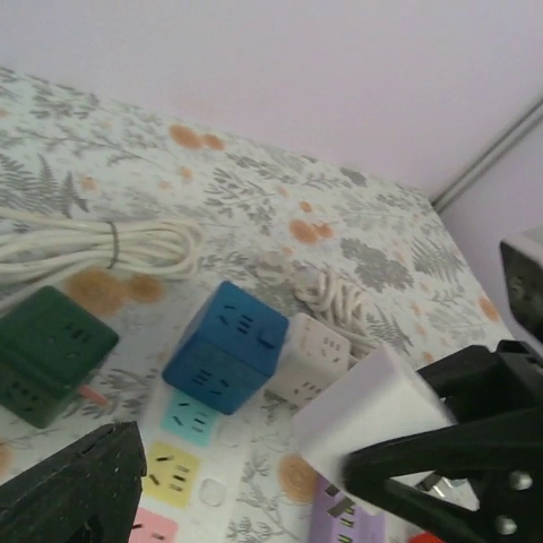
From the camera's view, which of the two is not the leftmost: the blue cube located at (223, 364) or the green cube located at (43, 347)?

the blue cube

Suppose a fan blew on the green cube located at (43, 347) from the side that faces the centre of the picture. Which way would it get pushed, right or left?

left

